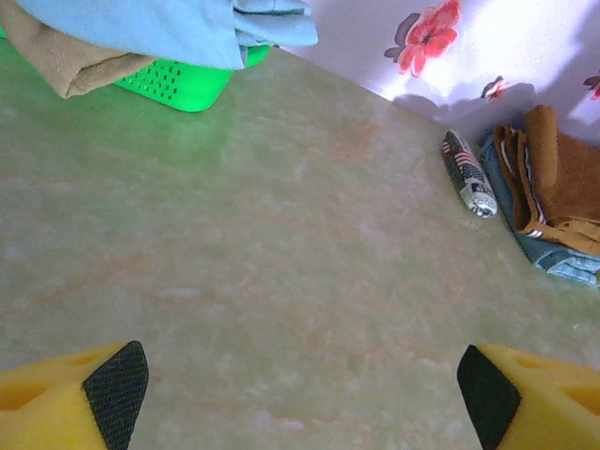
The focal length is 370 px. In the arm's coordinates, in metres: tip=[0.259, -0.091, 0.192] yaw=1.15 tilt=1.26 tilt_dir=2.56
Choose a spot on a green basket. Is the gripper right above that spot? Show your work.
Green basket: at (184, 83)
Spot straight below the gripper: (170, 448)
Offset right in the image ~ -0.067 m (as if seen from straight overhead; perspective puts the point's pixel right of the landing spot)
Offset up in the image ~ 0.284 m
Image right, in the arm's axes = (cos(yaw), sin(yaw)) = (cos(1.15), sin(1.15)) = (0.408, 0.913)
Image up, in the arm's axes = (-sin(yaw), cos(yaw)) = (-0.913, 0.408)
Move = offset right * image right + offset up * image up = -0.067 * (0.408, 0.913) + 0.284 * (-0.913, 0.408) = (-0.287, 0.055) m
Goal = tip + move = (0.259, -0.091) + (-0.287, 0.055) = (-0.028, -0.036) m
Length of the move = sqrt((-0.287)**2 + 0.055**2) = 0.292 m
Lined up (within 0.02 m)? 0.292 >= 0.02, so no
